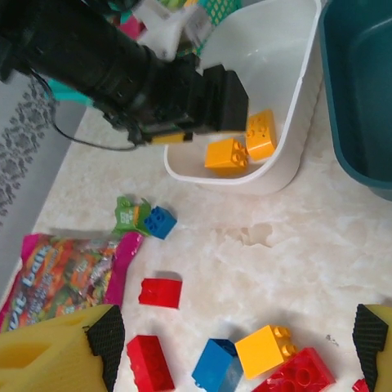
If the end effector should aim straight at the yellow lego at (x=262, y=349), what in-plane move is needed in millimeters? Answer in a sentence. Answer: Pointing the fingers straight at the yellow lego at (x=262, y=349) calls for a shift of 21 millimeters right and 160 millimeters down.
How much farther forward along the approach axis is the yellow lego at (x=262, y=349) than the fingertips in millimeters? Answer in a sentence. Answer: Along the tool axis, the yellow lego at (x=262, y=349) sits beyond the tool tip by 120 millimeters.
